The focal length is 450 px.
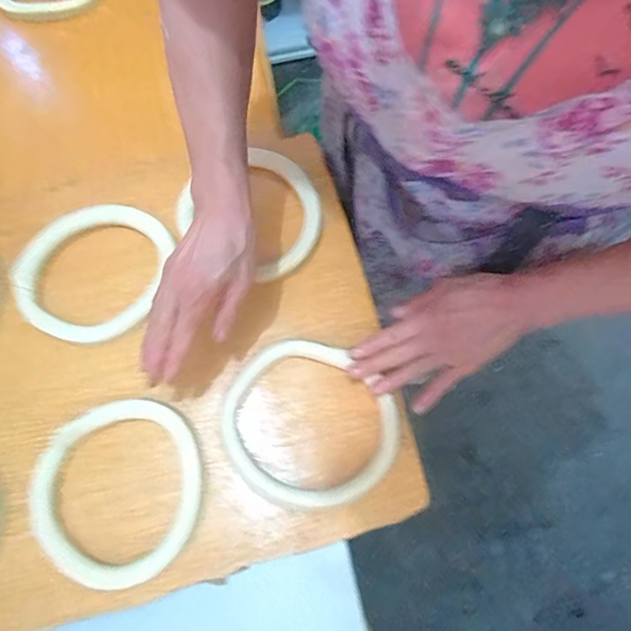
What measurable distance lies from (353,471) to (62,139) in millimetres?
554

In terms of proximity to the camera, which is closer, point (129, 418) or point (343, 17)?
point (343, 17)

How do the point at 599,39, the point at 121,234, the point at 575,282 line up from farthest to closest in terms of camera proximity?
the point at 121,234 → the point at 575,282 → the point at 599,39

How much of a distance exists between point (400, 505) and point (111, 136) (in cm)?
55.5

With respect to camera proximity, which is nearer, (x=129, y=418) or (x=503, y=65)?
(x=503, y=65)

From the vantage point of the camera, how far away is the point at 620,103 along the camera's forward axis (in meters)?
0.181

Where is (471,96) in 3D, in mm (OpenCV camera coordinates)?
(77, -108, 223)

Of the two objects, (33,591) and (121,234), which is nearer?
(33,591)

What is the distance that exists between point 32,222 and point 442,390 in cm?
48.3

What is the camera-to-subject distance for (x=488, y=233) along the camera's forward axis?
43.6cm

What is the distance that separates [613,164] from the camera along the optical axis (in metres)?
0.217

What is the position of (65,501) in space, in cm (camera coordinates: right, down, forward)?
(-22.8, 17.0, 41.4)

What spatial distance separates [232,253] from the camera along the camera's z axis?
14.55 inches

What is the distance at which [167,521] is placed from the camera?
0.408 m

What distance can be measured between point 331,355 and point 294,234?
152 millimetres

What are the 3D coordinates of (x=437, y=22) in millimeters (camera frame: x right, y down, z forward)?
(55, -132, 205)

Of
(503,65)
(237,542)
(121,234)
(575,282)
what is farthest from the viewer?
(121,234)

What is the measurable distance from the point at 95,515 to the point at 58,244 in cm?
28.5

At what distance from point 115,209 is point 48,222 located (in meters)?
0.081

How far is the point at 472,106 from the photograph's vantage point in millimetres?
226

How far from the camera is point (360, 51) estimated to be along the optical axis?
0.230 meters

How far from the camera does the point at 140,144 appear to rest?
0.563m

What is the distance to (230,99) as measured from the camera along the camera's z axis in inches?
13.74
